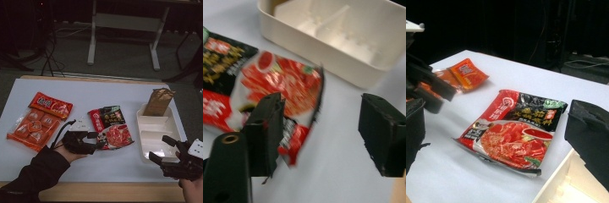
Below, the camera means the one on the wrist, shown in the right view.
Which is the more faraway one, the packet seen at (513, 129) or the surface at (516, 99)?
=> surface at (516, 99)
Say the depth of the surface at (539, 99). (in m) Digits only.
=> 0.419
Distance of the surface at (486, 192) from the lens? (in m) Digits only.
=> 0.268
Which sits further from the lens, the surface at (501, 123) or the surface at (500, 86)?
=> surface at (500, 86)
